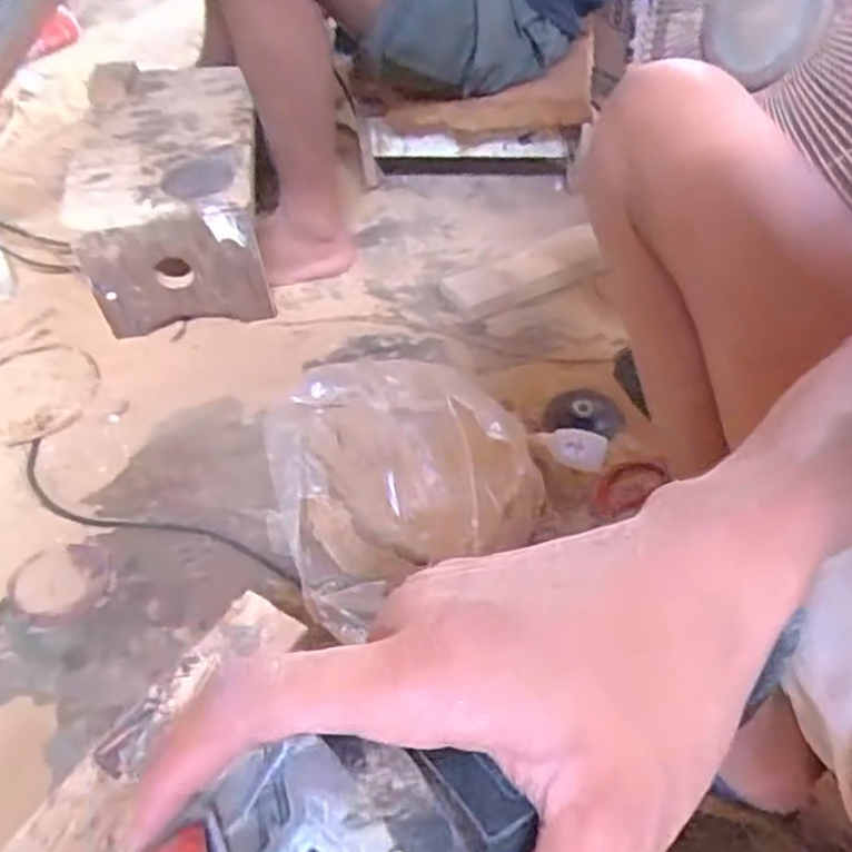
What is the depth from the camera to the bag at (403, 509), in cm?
81.4
